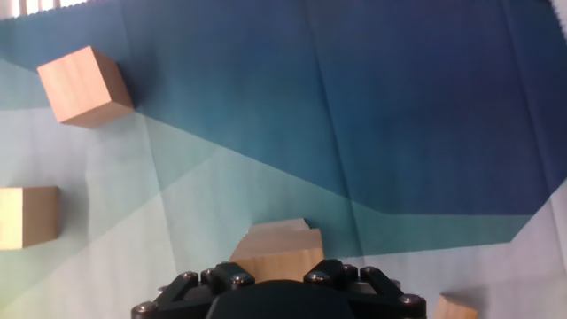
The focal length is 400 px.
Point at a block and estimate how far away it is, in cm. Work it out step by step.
Position in the image: (81, 78)
Edge pixels: (71, 53), (99, 124)
Size in pixels = √((99 − 71)² + (124 − 53)²) = 76 px
Real size ≈ 7.8 cm
Distance = focal length × real size / size in pixels = 400 × 7.8 / 76 = 41.1 cm
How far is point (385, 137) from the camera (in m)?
0.451
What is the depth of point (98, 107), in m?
0.401
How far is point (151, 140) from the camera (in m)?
0.455
